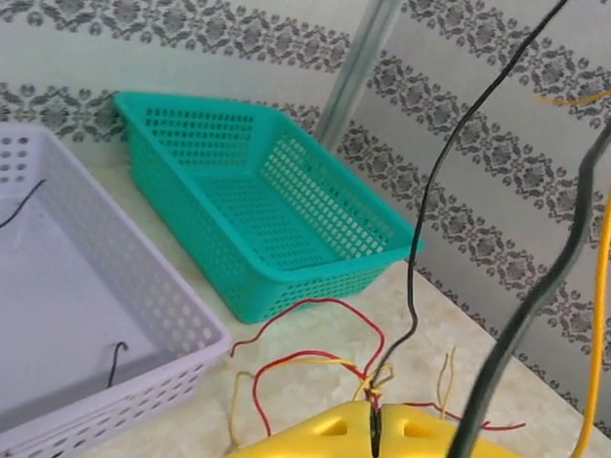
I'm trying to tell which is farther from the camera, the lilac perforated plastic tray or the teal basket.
teal basket

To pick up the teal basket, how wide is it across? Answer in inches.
13.2

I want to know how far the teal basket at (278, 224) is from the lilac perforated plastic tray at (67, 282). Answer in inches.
11.7

